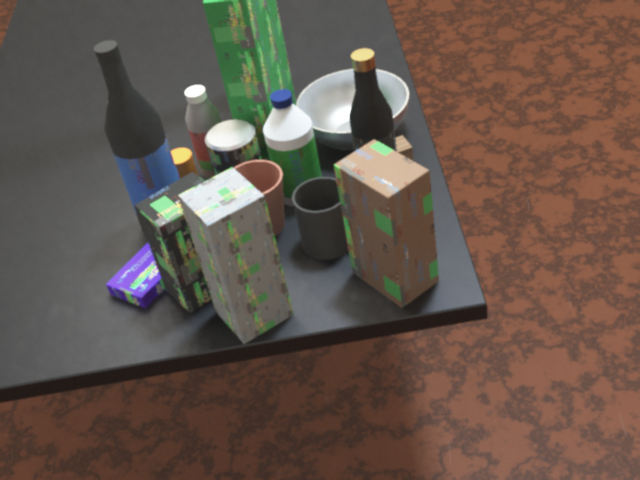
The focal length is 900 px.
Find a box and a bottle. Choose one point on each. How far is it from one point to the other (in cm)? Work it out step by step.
Box: pixel (237, 253), depth ≈ 104.6 cm
Bottle: pixel (134, 131), depth ≈ 118.2 cm
Difference in the image plane ≈ 21.8 cm
Depth difference = 118.2 - 104.6 = 13.6 cm
Total distance = √(difference in the image plane² + depth difference²) = √(21.8² + 13.6²) = 25.7 cm
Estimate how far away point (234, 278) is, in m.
1.064
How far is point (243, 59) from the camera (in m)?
1.251
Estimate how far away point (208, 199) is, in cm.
103.4
